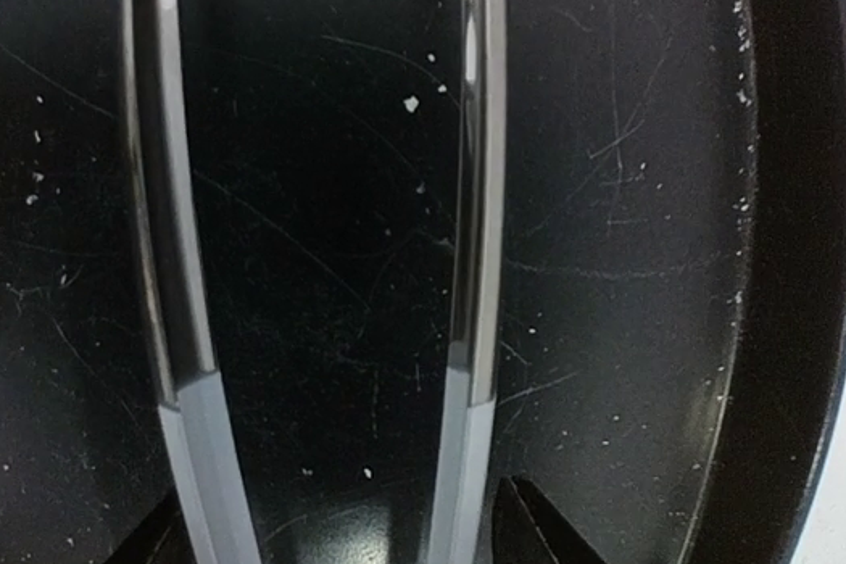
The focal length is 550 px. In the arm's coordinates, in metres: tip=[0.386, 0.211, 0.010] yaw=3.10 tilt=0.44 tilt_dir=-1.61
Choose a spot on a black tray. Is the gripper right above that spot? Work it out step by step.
Black tray: at (627, 161)
Where the gripper would land: (352, 482)
Gap right in the image: about 0.056 m
Gap up in the image: about 0.064 m
Image right, in the arm's axes = (cos(yaw), sin(yaw)) = (cos(3.10), sin(3.10)) = (-0.999, 0.042)
Image up, in the arm's axes = (-sin(yaw), cos(yaw)) = (-0.042, -0.999)
Move = gap right * image right + gap up * image up = 0.056 * (-0.999, 0.042) + 0.064 * (-0.042, -0.999) = (-0.059, -0.062) m
Goal = tip + move = (0.386, 0.211) + (-0.059, -0.062) = (0.327, 0.149) m
Distance to move = sqrt((-0.059)^2 + (-0.062)^2) = 0.086 m
Lined up (within 0.02 m)? 0.086 >= 0.02, so no
